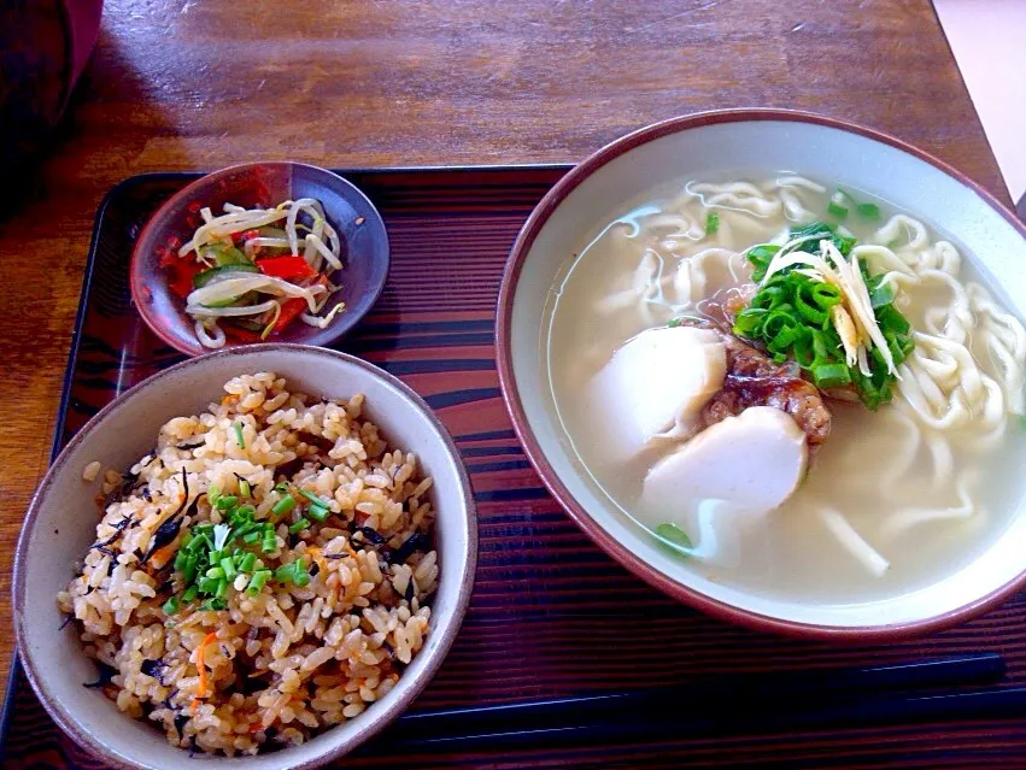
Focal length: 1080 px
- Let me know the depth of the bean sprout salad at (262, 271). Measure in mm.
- Around 390mm
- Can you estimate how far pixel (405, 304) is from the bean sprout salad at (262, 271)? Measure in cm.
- Around 5.4cm
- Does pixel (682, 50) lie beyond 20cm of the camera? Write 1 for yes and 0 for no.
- 1
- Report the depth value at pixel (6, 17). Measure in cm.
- Around 35.8cm
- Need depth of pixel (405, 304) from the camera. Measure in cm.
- Around 38.3cm
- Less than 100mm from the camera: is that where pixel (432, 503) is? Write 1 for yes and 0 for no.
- 0
